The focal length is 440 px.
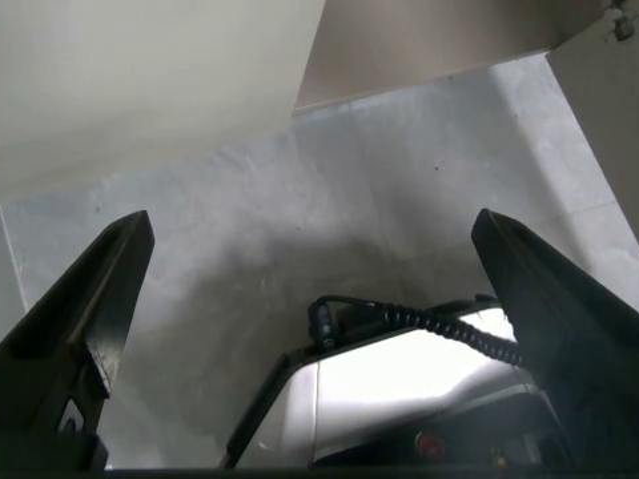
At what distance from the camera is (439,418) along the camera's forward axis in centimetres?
47.2

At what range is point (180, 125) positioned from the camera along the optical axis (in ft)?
1.44

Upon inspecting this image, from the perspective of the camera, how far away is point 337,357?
0.43 m

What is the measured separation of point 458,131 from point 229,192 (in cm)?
37.9

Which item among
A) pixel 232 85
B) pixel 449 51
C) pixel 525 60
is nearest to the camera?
pixel 232 85

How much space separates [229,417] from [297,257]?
267 millimetres

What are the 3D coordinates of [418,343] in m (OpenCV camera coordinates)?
(0.099, 0.106, 0.448)

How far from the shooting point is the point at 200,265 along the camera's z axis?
2.129 feet

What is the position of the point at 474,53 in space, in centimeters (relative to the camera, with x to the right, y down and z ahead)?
(20.4, -24.6, 59.1)

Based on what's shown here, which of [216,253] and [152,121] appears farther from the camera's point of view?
[216,253]

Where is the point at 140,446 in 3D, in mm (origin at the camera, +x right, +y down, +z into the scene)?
(-273, 316, 631)

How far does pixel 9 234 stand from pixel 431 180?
2.135 ft

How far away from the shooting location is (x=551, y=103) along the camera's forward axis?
73.9 centimetres

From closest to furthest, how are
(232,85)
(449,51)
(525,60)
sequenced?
(232,85) → (449,51) → (525,60)

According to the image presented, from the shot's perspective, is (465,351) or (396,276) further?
(396,276)

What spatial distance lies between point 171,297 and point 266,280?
0.15 metres

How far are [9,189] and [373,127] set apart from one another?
20.06 inches

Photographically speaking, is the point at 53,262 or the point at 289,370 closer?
the point at 289,370

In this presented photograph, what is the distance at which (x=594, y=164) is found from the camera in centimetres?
74.7

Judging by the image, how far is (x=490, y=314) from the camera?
465 mm

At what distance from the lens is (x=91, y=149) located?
419mm

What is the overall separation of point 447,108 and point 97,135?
0.54 metres

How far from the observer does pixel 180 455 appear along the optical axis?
2.094ft
